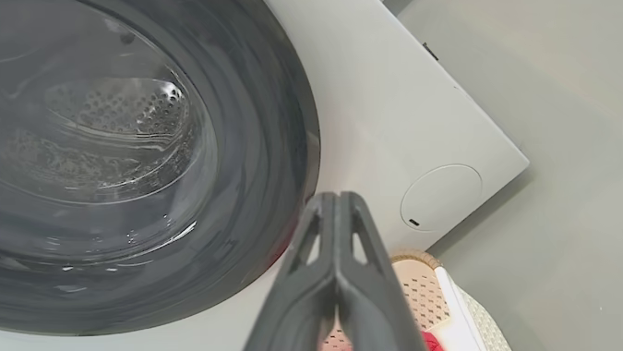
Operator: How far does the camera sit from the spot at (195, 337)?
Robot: From the viewpoint of this photo, the spot at (195, 337) is 63.4cm away.
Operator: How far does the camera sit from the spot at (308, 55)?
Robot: From the viewpoint of this photo, the spot at (308, 55) is 43.9cm away.
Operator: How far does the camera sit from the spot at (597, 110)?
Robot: From the viewpoint of this photo, the spot at (597, 110) is 54.6cm away.
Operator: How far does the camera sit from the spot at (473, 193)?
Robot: From the viewpoint of this photo, the spot at (473, 193) is 56.5cm away.
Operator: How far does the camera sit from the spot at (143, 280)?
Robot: From the viewpoint of this photo, the spot at (143, 280) is 54.4cm away.
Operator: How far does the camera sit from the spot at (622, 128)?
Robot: From the viewpoint of this photo, the spot at (622, 128) is 50.5cm away.
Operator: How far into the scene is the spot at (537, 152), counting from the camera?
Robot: The camera is separated from the spot at (537, 152) by 58.7cm.
